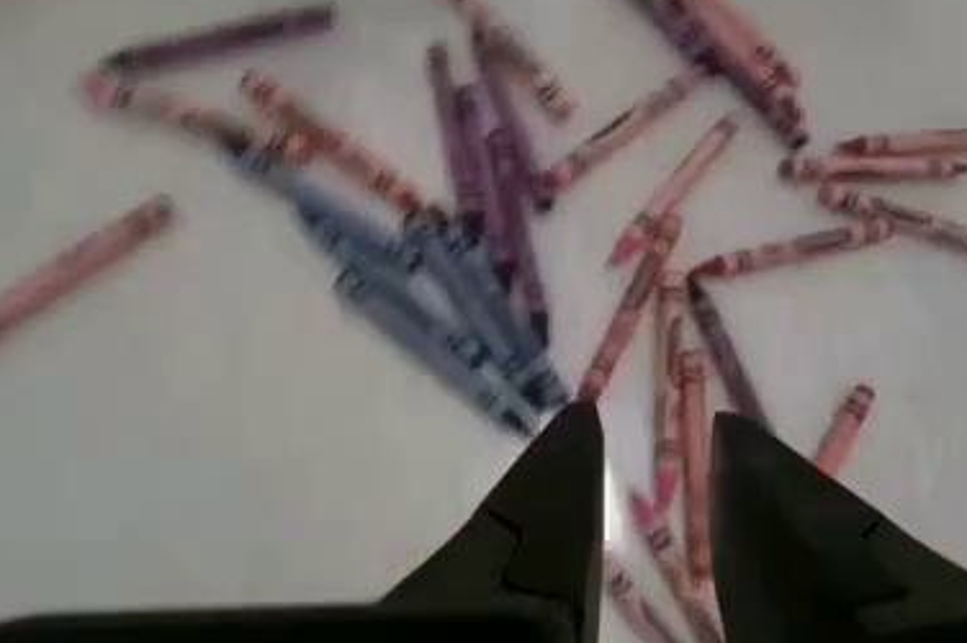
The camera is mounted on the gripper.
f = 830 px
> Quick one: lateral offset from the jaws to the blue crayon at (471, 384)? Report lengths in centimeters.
The lateral move that lines the hand up with the blue crayon at (471, 384) is 4.9 centimeters left.
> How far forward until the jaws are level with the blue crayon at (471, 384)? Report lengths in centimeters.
Looking down the gripper's axis, the fingertips are behind the blue crayon at (471, 384) by 17.6 centimeters.
